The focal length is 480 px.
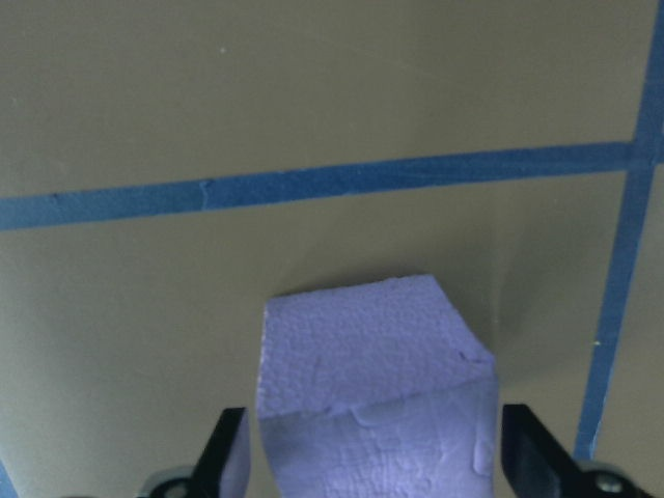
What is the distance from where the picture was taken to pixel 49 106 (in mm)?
132

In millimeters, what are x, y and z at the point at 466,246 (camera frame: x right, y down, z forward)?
(44, 0, 163)

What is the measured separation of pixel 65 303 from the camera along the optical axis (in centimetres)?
15.7

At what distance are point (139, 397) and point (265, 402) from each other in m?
0.081

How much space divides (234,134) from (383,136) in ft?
0.145

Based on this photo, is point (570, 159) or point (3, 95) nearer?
point (3, 95)

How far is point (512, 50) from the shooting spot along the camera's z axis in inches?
5.47

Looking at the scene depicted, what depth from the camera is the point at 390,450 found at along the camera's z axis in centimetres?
11.9

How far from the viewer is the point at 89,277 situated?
15.4 centimetres

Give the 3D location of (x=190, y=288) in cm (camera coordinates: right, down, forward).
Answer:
(-4.9, 1.4, 15.9)

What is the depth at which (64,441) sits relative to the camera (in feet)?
0.589

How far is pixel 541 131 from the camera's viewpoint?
150 millimetres

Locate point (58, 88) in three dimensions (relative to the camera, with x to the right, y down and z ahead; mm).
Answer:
(-76, -43, 131)

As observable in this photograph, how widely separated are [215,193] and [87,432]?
0.107 metres

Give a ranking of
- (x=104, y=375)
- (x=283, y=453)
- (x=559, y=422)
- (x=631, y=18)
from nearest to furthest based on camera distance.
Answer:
(x=283, y=453) < (x=631, y=18) < (x=104, y=375) < (x=559, y=422)

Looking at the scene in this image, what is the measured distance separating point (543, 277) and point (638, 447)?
4.30 inches

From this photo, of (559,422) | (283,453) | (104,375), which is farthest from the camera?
(559,422)

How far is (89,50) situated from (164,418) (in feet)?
0.421

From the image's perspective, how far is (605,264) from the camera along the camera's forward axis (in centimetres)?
17.2

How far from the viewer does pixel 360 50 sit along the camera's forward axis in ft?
0.442

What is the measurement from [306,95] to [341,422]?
0.293 ft

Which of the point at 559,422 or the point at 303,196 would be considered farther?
the point at 559,422

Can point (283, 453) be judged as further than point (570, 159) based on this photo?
No
